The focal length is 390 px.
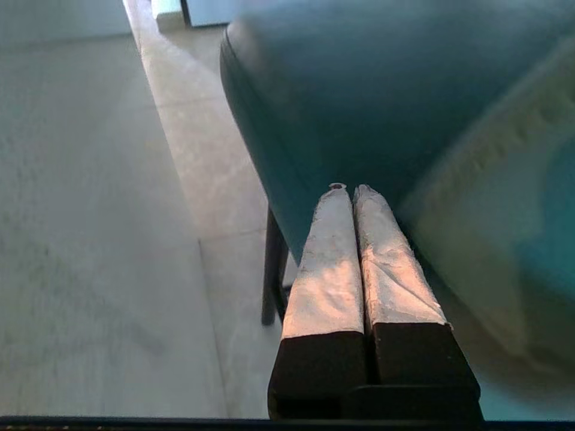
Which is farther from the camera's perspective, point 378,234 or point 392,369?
point 378,234

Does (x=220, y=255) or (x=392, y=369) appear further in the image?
(x=220, y=255)

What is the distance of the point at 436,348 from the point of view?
73mm

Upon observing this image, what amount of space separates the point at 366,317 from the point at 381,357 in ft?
0.049

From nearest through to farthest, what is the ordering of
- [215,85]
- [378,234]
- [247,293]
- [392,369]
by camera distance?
[392,369] < [378,234] < [247,293] < [215,85]

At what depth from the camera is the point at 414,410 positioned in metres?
0.060

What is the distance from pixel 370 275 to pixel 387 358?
2.5 centimetres

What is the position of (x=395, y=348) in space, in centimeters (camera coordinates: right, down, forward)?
(2.1, 2.6, 7.4)

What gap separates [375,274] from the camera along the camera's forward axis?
0.094 metres

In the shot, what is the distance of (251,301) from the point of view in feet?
2.830

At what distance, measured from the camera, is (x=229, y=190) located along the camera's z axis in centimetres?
110.1

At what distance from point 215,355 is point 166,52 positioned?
1266 millimetres

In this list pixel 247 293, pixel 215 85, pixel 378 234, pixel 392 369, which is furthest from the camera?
pixel 215 85

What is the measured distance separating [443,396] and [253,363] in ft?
2.487

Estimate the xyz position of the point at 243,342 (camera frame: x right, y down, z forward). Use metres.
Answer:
(-0.087, 0.259, 0.797)

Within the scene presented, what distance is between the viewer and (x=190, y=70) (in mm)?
1509

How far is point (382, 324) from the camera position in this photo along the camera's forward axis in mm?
80

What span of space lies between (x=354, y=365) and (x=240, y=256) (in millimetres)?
886

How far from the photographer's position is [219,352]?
78.2 centimetres

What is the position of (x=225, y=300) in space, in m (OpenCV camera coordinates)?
(-0.133, 0.187, 0.866)

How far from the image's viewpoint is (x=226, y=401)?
71.9 centimetres

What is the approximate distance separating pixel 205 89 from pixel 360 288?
57.50 inches

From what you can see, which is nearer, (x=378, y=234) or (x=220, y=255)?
(x=378, y=234)
